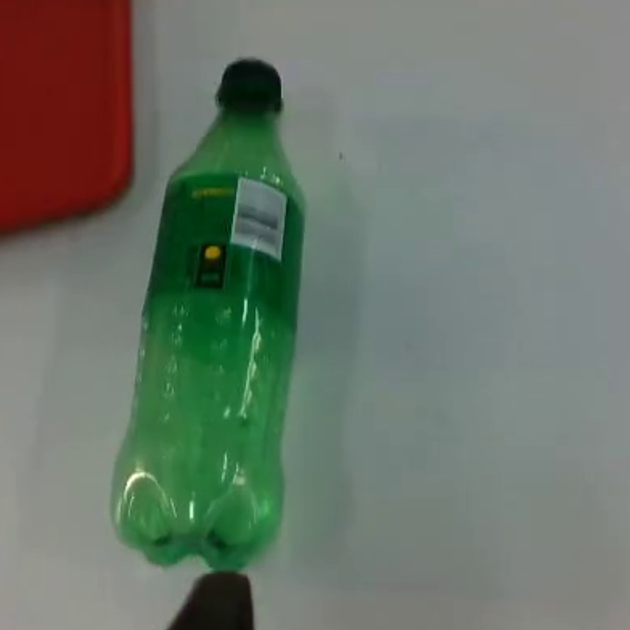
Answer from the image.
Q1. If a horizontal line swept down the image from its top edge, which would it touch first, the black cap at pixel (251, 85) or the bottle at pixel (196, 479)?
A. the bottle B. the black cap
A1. B

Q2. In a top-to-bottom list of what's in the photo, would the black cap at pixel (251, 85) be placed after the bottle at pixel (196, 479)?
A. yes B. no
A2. B

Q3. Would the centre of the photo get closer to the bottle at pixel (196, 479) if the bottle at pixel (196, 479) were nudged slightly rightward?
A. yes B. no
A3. A

